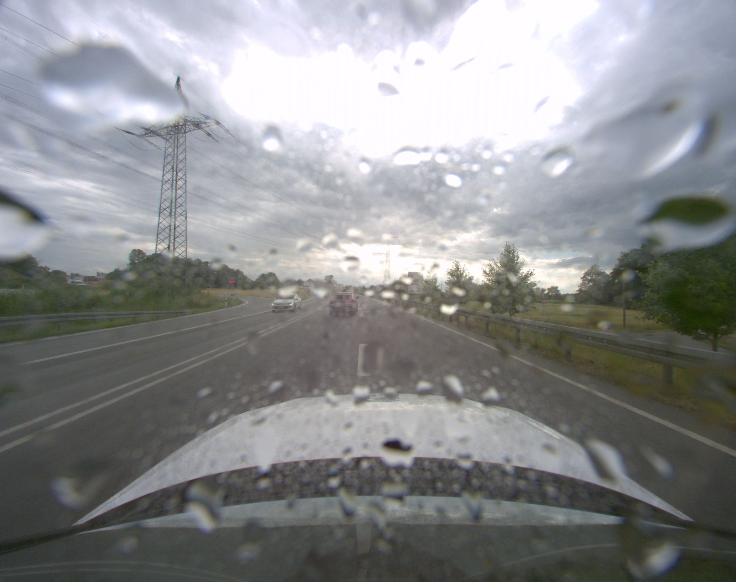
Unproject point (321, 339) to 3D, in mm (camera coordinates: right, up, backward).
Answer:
(-1693, -1607, -8964)

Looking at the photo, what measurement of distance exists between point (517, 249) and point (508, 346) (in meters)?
12.4

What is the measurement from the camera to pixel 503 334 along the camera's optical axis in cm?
971

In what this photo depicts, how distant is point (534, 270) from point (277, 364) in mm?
17016

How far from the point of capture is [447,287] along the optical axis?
29076 mm

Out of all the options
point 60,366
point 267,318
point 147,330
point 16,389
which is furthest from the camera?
point 267,318

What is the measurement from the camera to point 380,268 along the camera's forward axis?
29477 mm

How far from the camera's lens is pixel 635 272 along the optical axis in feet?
28.0

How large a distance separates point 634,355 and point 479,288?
563 inches

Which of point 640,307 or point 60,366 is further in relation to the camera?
point 640,307

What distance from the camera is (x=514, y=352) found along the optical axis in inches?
264

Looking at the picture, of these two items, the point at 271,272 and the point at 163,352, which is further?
the point at 271,272

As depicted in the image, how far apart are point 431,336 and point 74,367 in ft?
29.1

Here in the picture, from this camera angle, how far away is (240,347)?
7.95 meters

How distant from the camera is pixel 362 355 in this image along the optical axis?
6.76 metres

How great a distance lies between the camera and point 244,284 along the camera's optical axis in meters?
39.4

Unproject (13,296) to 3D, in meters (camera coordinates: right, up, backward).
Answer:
(-23.35, -0.46, -17.87)

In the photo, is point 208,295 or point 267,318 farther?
point 208,295

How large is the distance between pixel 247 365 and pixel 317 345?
2.24 m

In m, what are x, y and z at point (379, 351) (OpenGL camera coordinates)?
(0.16, -1.53, -6.92)

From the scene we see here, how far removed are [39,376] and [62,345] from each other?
4793 millimetres

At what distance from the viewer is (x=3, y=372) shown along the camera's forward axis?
218 inches

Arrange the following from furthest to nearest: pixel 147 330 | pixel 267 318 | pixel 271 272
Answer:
pixel 271 272
pixel 267 318
pixel 147 330
